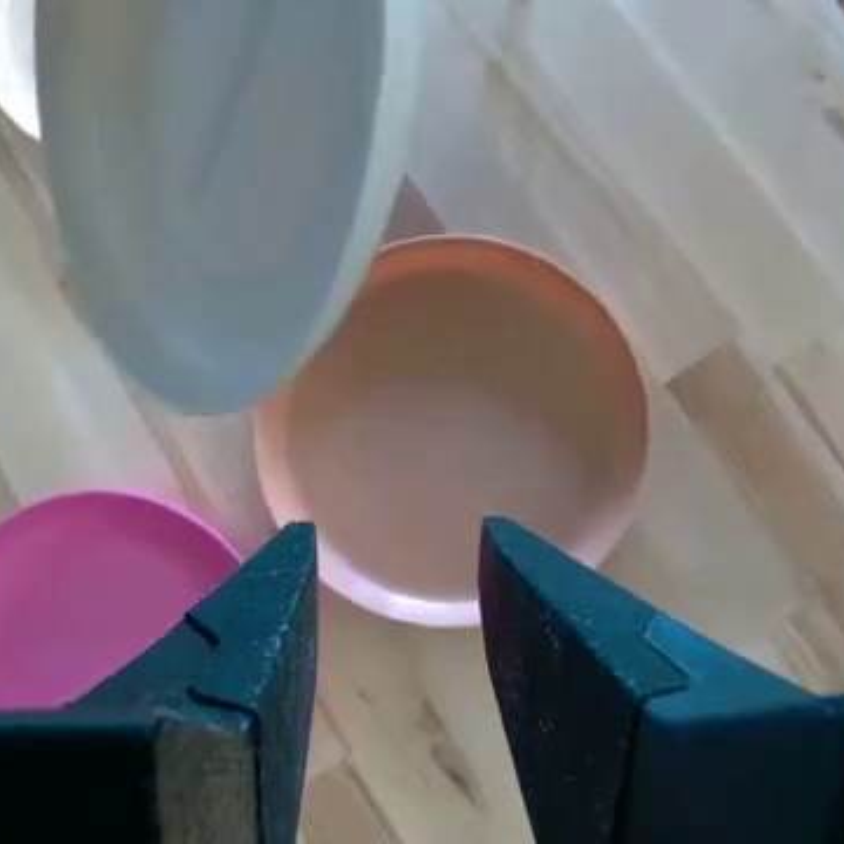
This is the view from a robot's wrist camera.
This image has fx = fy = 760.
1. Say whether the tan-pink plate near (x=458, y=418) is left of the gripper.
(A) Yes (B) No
B
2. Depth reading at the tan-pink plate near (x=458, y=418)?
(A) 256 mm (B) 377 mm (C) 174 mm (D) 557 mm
B
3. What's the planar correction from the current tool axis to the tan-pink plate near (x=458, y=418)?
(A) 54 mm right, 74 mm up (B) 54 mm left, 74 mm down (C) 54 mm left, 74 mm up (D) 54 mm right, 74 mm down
D
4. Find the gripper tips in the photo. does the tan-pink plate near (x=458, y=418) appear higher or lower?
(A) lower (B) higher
B
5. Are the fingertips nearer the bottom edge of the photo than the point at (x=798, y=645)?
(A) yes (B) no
B
